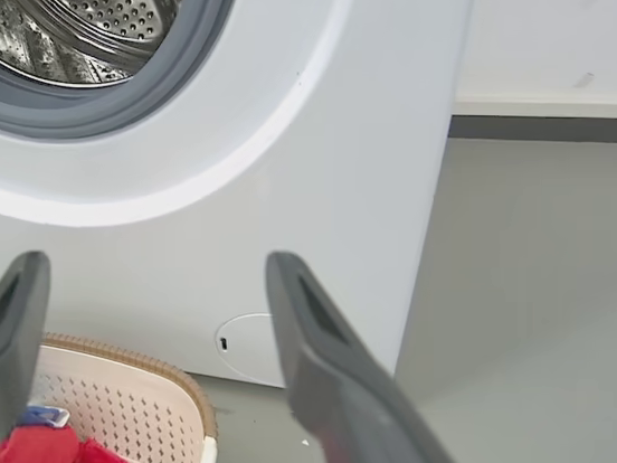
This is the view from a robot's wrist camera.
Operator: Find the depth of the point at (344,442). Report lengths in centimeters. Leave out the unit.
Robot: 8.3
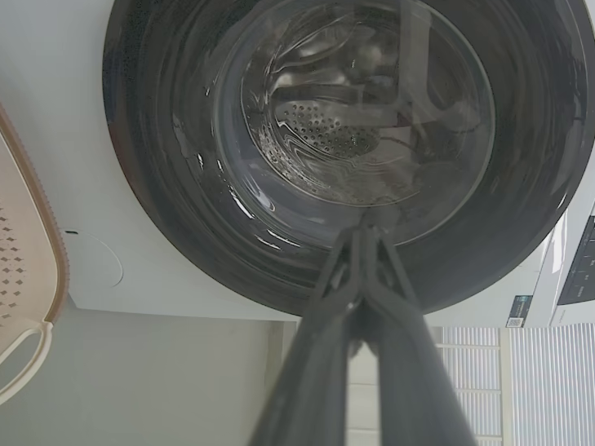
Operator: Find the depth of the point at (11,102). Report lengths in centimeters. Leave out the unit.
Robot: 50.4
